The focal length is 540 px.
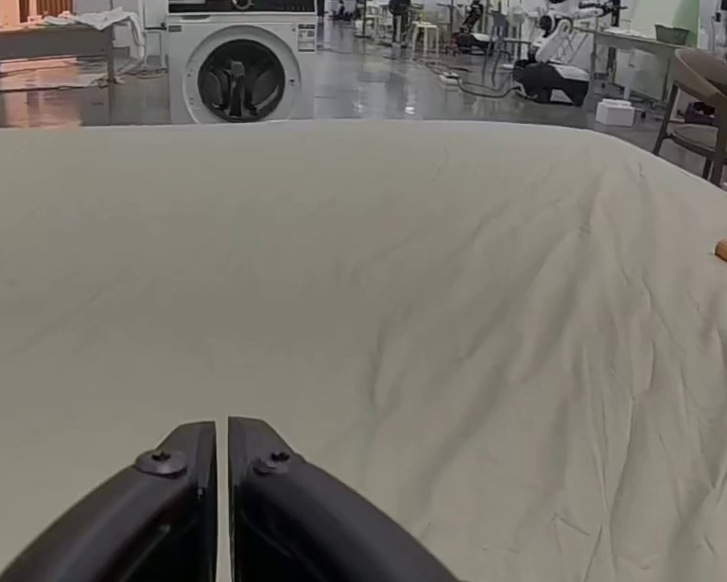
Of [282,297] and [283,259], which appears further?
[283,259]

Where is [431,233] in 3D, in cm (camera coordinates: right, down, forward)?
(7.2, -5.8, 56.2)

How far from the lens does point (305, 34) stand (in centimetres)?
190.8

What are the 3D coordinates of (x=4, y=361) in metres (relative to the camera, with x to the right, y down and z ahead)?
(-0.242, 0.059, 0.313)

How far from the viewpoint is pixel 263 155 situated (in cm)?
76.4

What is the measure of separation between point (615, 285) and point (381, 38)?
737.9cm

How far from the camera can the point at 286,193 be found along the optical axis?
627 mm

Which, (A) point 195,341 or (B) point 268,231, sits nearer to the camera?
(A) point 195,341

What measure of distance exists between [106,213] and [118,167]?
170mm

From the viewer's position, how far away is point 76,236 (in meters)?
0.480

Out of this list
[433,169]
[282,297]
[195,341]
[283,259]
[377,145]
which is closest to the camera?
[195,341]

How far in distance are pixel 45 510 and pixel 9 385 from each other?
10.8 cm

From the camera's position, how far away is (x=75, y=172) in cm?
64.2

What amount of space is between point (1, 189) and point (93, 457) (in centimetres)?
47.9

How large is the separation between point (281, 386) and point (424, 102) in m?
4.267

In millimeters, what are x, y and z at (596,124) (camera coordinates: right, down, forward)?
(1967, -1262, 4087)

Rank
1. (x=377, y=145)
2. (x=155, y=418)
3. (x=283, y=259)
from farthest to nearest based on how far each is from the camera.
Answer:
(x=377, y=145)
(x=283, y=259)
(x=155, y=418)

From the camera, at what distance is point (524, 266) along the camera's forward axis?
0.513m

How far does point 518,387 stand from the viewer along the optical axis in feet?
1.189

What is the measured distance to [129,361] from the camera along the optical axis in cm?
33.9

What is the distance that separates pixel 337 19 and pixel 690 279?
7.685 metres

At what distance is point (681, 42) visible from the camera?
4188mm

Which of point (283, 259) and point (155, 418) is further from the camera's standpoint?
point (283, 259)
